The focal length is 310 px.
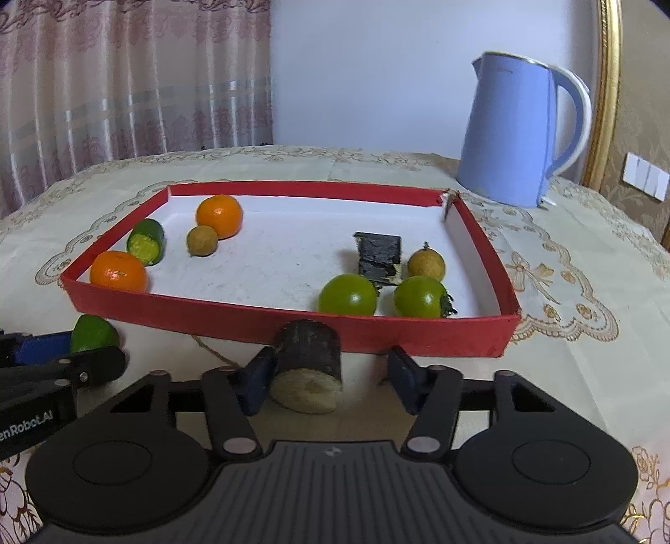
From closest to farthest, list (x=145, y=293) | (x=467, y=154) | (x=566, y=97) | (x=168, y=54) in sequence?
1. (x=145, y=293)
2. (x=467, y=154)
3. (x=566, y=97)
4. (x=168, y=54)

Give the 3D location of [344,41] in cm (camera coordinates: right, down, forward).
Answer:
(4.4, -87.6, 91.0)

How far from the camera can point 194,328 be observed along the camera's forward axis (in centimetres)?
17.4

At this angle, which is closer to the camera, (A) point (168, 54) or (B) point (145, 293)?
(B) point (145, 293)

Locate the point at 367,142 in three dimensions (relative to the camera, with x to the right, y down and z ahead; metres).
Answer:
(0.134, -0.518, 1.103)

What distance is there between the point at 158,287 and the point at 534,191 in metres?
0.490

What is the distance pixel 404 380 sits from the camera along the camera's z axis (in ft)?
0.349

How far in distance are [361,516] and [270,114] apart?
1.432 m

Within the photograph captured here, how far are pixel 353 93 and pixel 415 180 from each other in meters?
0.786

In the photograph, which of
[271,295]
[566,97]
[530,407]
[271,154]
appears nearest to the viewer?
[530,407]

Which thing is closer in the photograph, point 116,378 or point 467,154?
point 116,378

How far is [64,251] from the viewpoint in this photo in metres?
0.264

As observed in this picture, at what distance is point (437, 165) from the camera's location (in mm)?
523

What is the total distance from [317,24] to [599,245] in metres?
1.184

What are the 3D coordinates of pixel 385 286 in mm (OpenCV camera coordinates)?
(39, 5, 226)

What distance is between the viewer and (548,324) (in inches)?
7.59

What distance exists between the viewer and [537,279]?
9.52 inches

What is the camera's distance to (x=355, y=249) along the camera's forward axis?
0.267 m

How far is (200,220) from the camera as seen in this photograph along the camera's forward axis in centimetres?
25.7

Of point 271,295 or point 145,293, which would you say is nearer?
point 145,293

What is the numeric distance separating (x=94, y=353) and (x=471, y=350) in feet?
0.685

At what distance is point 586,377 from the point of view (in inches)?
5.93

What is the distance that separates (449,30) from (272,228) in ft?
3.198
